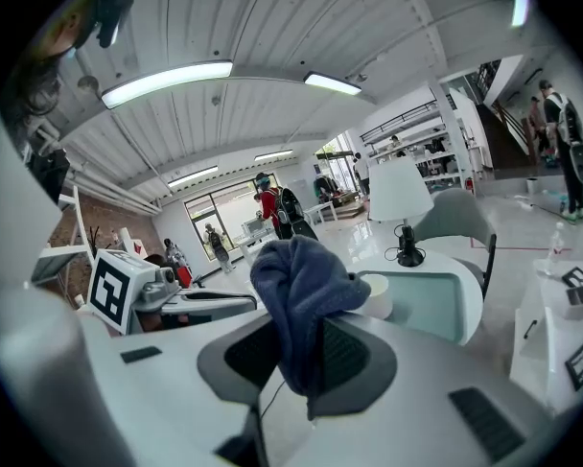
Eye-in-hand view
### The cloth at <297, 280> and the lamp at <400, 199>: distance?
The segment joining the cloth at <297, 280> and the lamp at <400, 199> has a length of 0.41 meters.

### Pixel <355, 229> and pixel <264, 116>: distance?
The segment joining pixel <355, 229> and pixel <264, 116> has a length of 2.97 meters.

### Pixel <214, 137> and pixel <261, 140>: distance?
The segment joining pixel <214, 137> and pixel <261, 140> has a length of 1.18 meters.

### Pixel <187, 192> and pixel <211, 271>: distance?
The segment joining pixel <187, 192> and pixel <211, 271> has a length of 2.53 meters.

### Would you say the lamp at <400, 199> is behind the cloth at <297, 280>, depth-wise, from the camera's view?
Yep.

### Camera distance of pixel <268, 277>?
Measured from the camera, pixel <268, 277> is 0.10 meters away.

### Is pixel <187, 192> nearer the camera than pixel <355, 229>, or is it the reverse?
Out of pixel <187, 192> and pixel <355, 229>, closest to the camera is pixel <355, 229>.

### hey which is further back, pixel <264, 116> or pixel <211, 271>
Between pixel <264, 116> and pixel <211, 271>, the object deeper in the scene is pixel <211, 271>.

